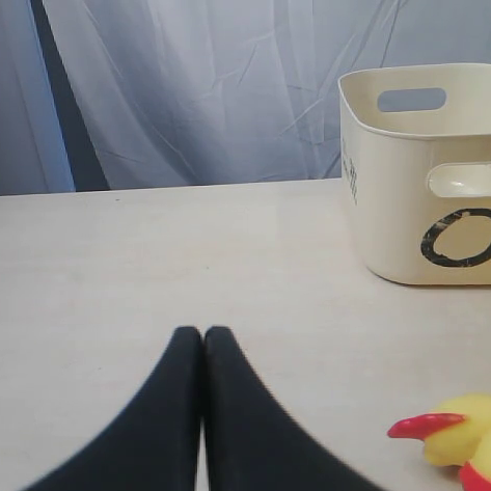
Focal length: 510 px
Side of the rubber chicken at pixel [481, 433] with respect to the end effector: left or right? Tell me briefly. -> To center on the rubber chicken at pixel [481, 433], the arm must translate right.
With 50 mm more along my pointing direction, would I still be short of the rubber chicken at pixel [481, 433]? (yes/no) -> Yes
